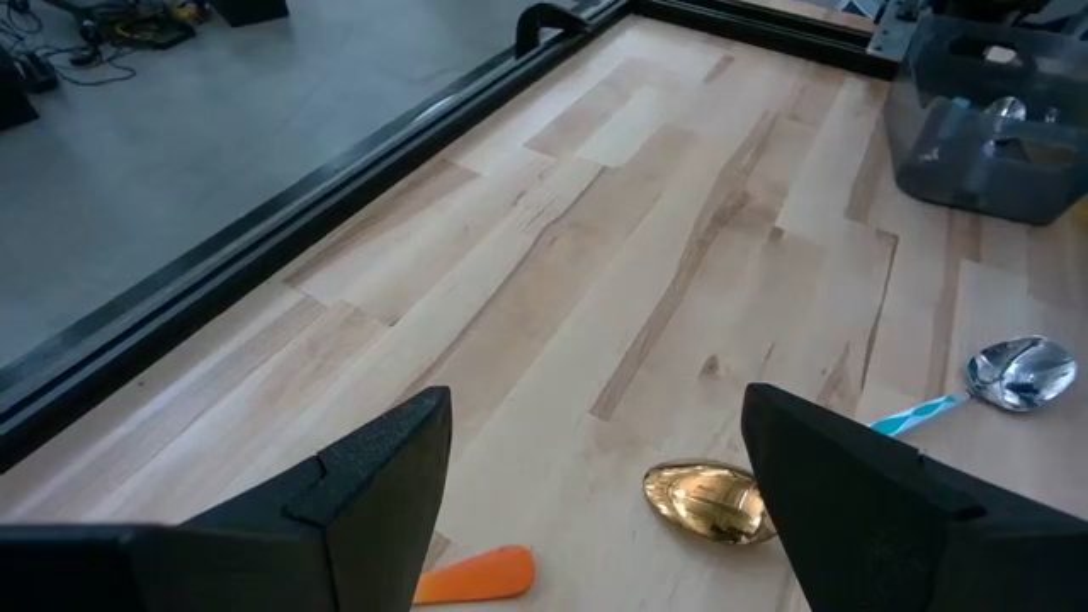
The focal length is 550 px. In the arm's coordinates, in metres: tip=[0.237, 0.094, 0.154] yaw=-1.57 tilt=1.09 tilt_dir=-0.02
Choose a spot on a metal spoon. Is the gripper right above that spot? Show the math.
Metal spoon: at (1022, 371)
Going straight down, the gripper lands: below the picture
Gap right in the picture ≈ 0.270 m
Gap up in the picture ≈ 0.127 m
Picture right, in the arm's axes = (cos(yaw), sin(yaw)) = (cos(-1.57), sin(-1.57)) = (0.001, -1.000)
Picture up, in the arm's axes = (-sin(yaw), cos(yaw)) = (1.000, 0.001)
Move = gap right × picture right + gap up × picture up = 0.270 × (0.001, -1.000) + 0.127 × (1.000, 0.001) = (0.127, -0.270) m
Goal = tip + move = (0.237, 0.094) + (0.127, -0.270) = (0.364, -0.176) m
Length of the move = √(0.127² + (-0.270)²) = 0.298 m
Lined up (within 0.02 m)? 0.298 ≥ 0.02, so no
